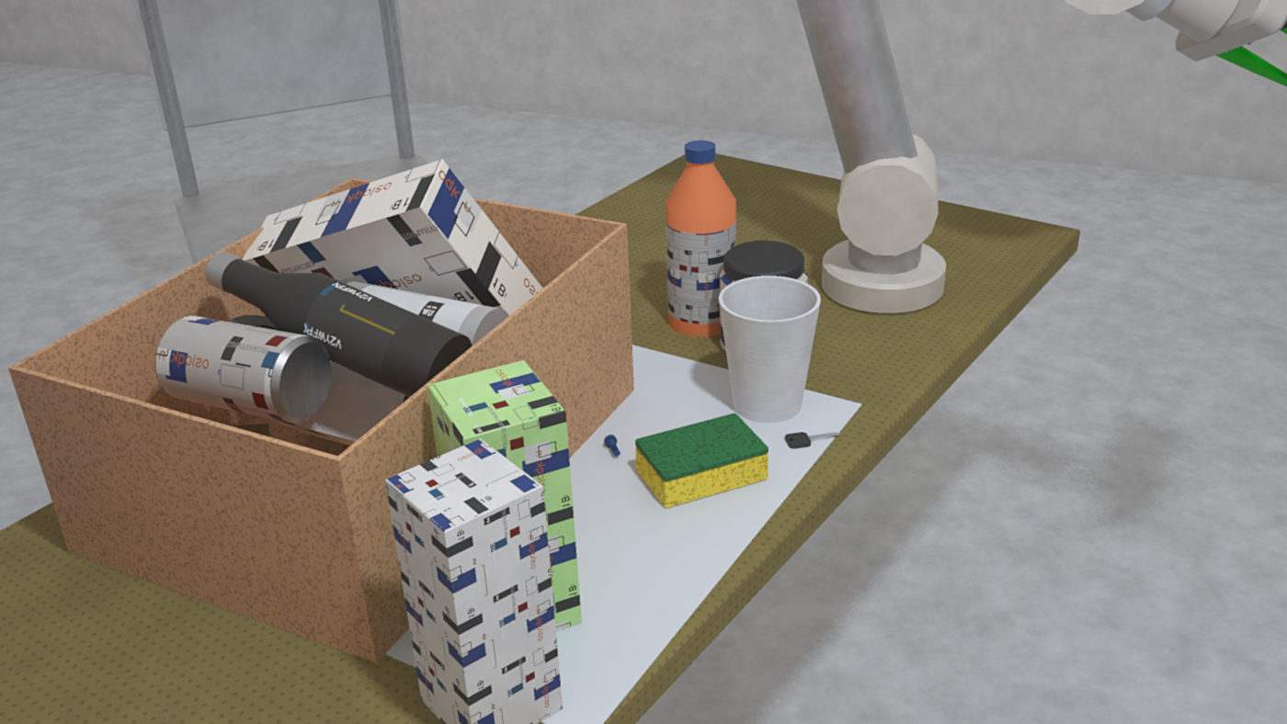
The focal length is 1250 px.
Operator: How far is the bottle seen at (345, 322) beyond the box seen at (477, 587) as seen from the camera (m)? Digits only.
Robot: 0.209
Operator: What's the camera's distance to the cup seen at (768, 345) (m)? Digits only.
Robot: 1.070
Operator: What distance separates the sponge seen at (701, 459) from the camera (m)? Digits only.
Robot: 1.016
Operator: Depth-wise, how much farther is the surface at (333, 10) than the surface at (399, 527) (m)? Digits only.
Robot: 1.350
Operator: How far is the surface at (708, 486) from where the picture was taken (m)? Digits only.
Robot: 1.020
